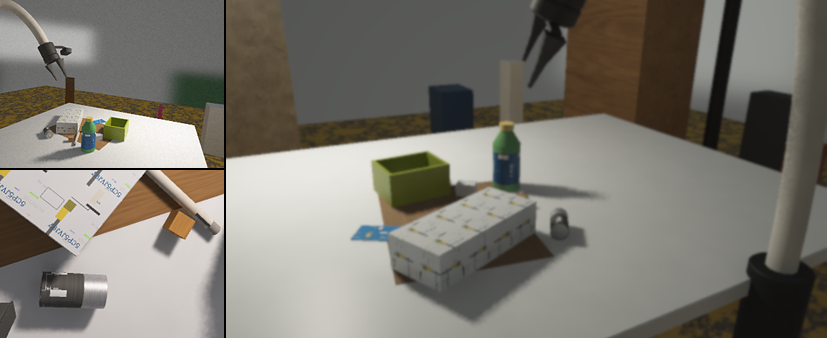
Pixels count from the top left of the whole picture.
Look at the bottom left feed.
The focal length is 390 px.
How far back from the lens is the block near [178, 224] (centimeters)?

39.0 centimeters.

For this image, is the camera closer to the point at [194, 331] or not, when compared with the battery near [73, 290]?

No.

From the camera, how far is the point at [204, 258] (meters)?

0.426 meters.

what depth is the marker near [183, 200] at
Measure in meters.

0.397 meters.

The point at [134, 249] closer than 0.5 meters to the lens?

Yes.

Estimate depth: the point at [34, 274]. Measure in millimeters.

397 millimeters.

